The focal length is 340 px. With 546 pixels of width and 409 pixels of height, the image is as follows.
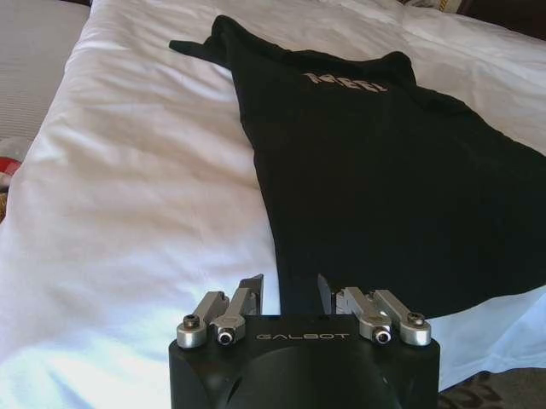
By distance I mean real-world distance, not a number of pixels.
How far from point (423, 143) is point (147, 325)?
0.409 m

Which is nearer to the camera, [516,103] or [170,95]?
[170,95]

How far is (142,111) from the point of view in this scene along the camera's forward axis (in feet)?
1.303

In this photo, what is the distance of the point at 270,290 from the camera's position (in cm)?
25.8

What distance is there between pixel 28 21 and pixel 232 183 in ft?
3.968

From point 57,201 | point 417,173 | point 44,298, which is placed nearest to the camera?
point 44,298

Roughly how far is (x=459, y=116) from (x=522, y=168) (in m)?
0.156

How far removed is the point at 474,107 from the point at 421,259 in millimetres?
569

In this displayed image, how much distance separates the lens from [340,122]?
0.468m

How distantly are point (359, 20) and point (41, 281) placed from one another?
4.603 ft

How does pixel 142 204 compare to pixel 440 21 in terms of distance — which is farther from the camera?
pixel 440 21

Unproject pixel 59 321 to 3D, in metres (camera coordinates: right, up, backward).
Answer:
(-0.136, -0.071, -0.211)

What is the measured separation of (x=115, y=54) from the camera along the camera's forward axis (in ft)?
1.703

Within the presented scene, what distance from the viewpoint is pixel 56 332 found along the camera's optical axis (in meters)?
0.207

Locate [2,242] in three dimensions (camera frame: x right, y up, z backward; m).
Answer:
(-0.196, -0.024, -0.239)

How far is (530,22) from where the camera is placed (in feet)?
6.078

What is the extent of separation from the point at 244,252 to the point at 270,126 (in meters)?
0.209

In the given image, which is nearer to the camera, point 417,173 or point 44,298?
point 44,298

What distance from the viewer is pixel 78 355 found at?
20.8 cm

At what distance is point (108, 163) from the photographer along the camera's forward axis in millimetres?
311

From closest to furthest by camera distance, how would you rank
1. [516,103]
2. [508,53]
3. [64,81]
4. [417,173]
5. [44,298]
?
1. [44,298]
2. [417,173]
3. [64,81]
4. [516,103]
5. [508,53]

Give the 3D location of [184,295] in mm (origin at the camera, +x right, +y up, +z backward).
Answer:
(-63, -61, -236)

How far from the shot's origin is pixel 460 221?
36.2cm
